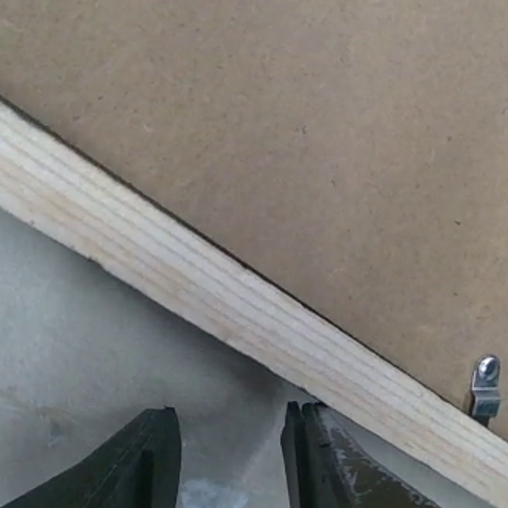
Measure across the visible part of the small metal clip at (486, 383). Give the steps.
Real size: about 1.9 cm
Endpoints: (486, 355), (486, 425)
Size in the image = 425 - 355 = 70 px
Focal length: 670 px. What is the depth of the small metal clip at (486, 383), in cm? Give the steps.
Depth = focal length * real size / size in the image = 670 * 1.9 / 70 = 18.2 cm
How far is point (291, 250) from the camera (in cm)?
14.7
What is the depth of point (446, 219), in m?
0.158
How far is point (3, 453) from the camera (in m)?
0.140
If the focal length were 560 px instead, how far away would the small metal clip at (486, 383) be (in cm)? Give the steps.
Depth = focal length * real size / size in the image = 560 * 1.9 / 70 = 15.2 cm
